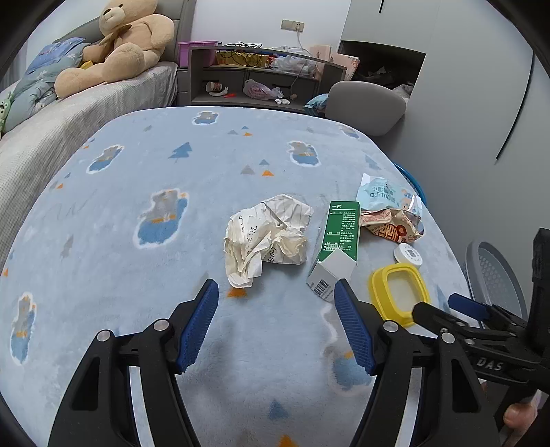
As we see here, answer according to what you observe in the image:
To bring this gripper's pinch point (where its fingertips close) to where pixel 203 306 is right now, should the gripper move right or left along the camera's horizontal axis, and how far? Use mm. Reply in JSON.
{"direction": "left", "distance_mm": 34}

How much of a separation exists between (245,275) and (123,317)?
110 millimetres

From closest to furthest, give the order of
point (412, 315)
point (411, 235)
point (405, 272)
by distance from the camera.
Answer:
point (412, 315)
point (405, 272)
point (411, 235)

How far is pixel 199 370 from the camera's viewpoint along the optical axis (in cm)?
12.0

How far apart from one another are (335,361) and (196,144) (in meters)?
0.342

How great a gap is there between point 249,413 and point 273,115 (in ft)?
1.734

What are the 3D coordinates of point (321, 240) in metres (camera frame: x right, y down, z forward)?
(0.045, 0.006, 0.210)

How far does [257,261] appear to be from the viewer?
15.3 centimetres

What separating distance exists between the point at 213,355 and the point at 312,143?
0.375 metres

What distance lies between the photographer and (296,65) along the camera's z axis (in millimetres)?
1054

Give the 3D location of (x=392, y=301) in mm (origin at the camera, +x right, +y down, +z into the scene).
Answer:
(104, 60, 164)

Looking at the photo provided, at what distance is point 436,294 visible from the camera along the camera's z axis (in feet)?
0.647

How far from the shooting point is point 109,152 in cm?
26.4

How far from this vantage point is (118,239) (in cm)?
17.1

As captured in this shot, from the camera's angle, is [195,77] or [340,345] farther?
[195,77]

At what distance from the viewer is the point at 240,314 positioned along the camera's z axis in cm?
15.5

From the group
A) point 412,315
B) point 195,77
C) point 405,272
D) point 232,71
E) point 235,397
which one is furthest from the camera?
point 232,71

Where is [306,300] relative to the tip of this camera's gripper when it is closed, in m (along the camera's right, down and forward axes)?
(0.026, 0.021, 0.042)

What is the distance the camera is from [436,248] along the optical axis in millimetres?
251

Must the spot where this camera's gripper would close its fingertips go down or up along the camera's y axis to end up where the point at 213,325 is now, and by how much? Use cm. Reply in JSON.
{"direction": "down", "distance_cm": 3.3}

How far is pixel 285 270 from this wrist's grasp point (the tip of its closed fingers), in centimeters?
5.8

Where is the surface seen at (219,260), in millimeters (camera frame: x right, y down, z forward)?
(-51, 23, 182)

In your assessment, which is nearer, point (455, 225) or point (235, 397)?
point (235, 397)

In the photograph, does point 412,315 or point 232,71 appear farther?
point 232,71

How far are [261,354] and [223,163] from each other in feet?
0.800

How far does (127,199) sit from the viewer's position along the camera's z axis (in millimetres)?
206

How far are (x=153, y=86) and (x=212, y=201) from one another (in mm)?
969
